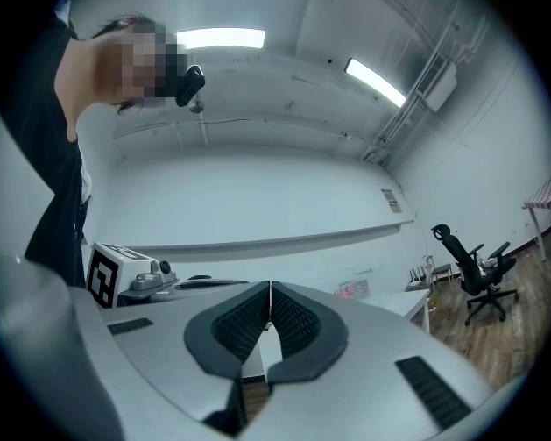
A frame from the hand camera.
Input: Need depth of the spot at pixel 163,124 from the camera. [meters] Return JSON.
Output: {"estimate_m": 1.26}
Input: Please report the distance between the lens and the spot at pixel 174,228. [meters] Return JSON.
Output: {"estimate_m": 1.21}
Input: Work out how far the spot at pixel 308,242 is from the camera's viewpoint. [meters] Return JSON.
Output: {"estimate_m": 1.61}
Input: how far the spot at pixel 246,209 from the spot at pixel 308,242
[meters] Return JSON.
Output: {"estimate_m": 0.85}
Input: What distance is the spot at pixel 162,280 from the camera at? [meters] Return JSON.
Output: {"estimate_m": 0.12}
Input: how about the spot at pixel 363,221, is it farther than 0.9 m from the camera
Return JSON.
Output: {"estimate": true}
Input: Farther one, the spot at pixel 329,119 or the spot at pixel 246,209? Return JSON.
Output: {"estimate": "spot at pixel 329,119"}
Input: Report the point-to-point distance between the spot at pixel 163,124 and the spot at pixel 363,221. [meters] Return JSON.
Output: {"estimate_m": 3.23}
